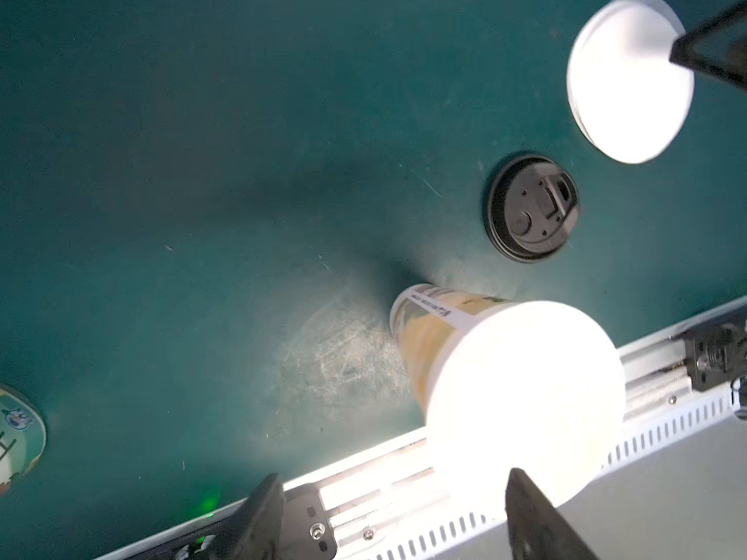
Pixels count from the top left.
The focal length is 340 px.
**Question:** How far off are the gripper fingertips from the black lid?
**Answer:** Roughly 0.258 m.

